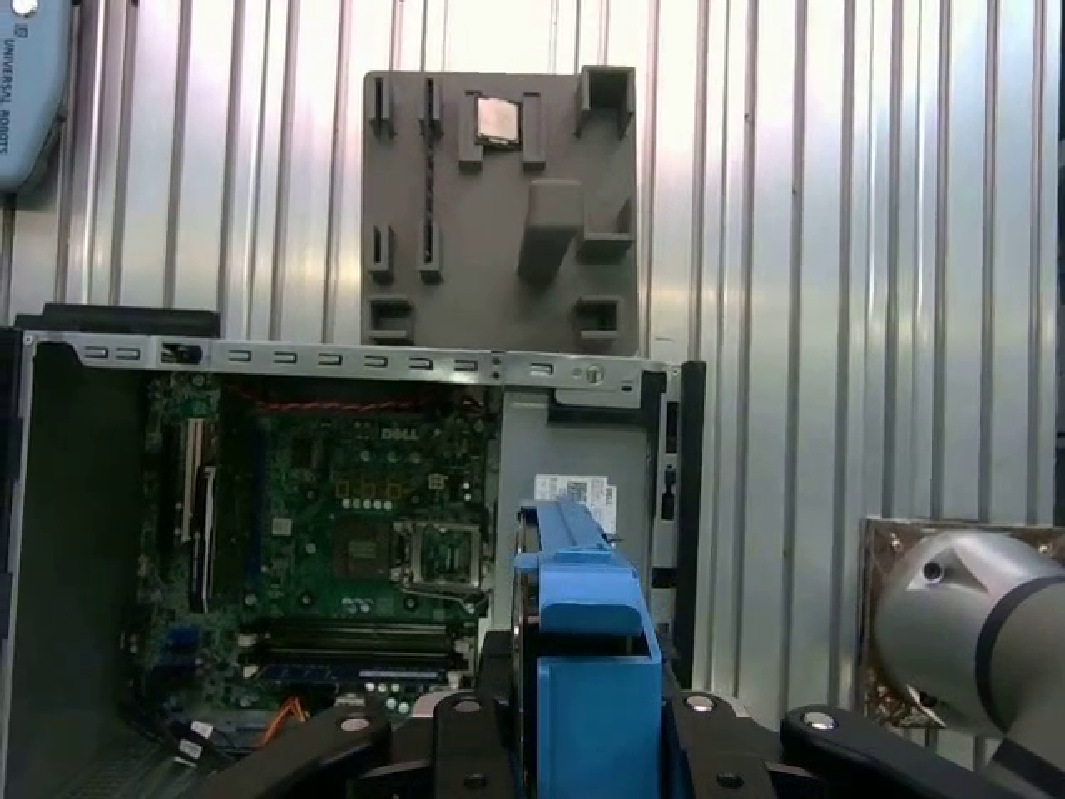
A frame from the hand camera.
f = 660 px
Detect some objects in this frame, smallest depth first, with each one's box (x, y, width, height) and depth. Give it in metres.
- green motherboard: [125, 373, 371, 363]; 0.472 m
- silver CPU chip: [476, 97, 45, 49]; 0.491 m

